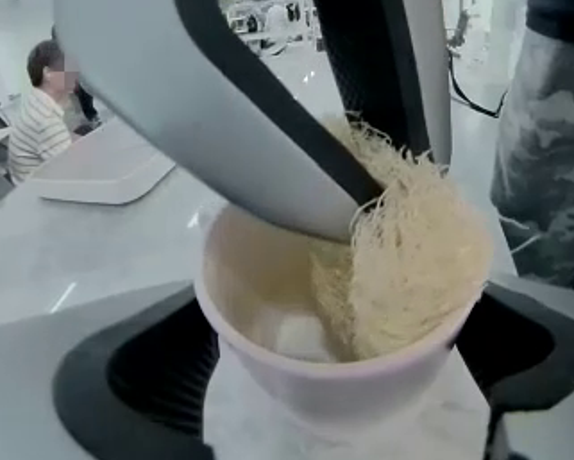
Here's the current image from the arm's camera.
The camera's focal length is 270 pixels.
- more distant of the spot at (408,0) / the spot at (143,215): the spot at (143,215)
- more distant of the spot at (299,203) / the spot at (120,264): the spot at (120,264)
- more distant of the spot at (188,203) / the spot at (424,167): the spot at (188,203)
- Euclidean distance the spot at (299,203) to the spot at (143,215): 9.5 in
